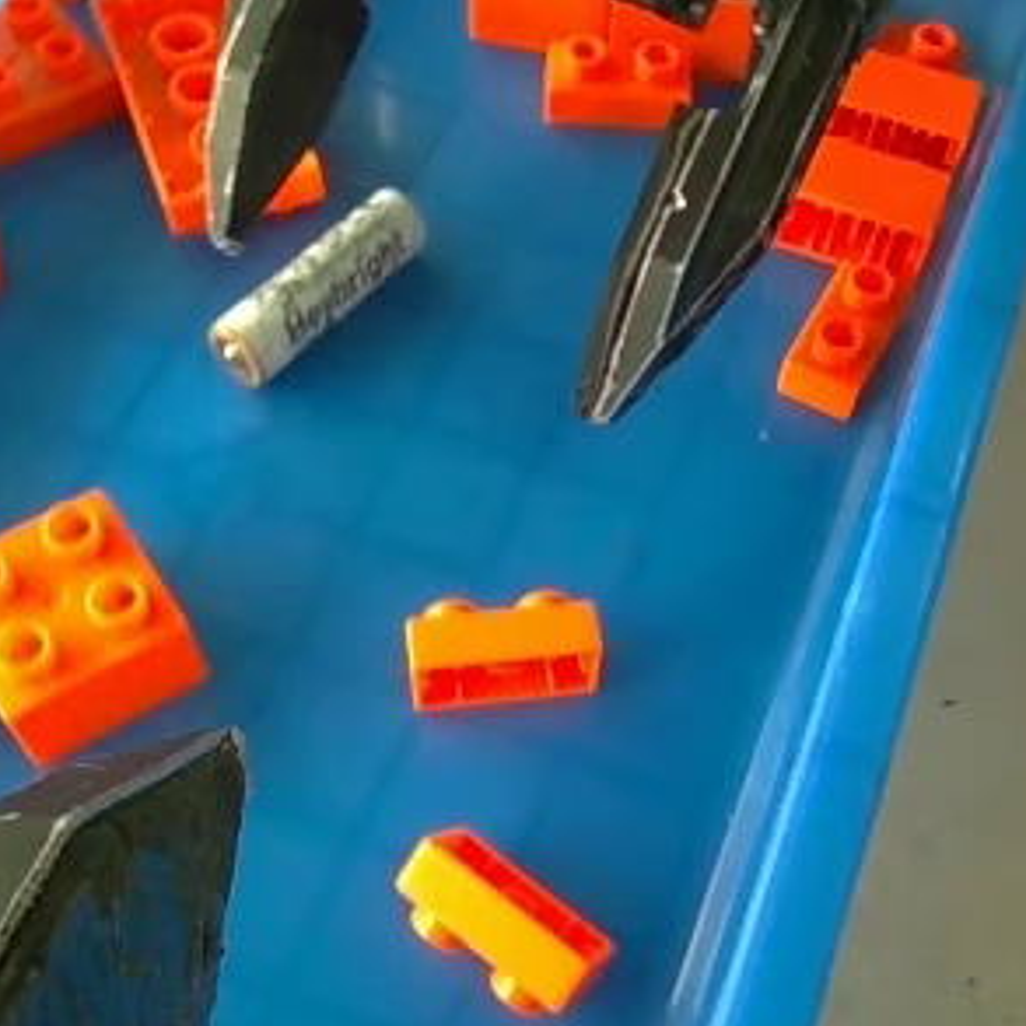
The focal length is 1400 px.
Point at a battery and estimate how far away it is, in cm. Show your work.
Location: (285, 313)
Endpoints: (229, 362), (413, 206)
Span in pixels = sqrt((413 - 229)^2 + (362 - 206)^2) = 241 px
Real span: about 4.5 cm
Distance from the camera = focal length * real span / span in pixels = 1400 * 4.5 / 241 = 26.1 cm
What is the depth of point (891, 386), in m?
0.26
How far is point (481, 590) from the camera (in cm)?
23.3
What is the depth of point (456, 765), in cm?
21.8
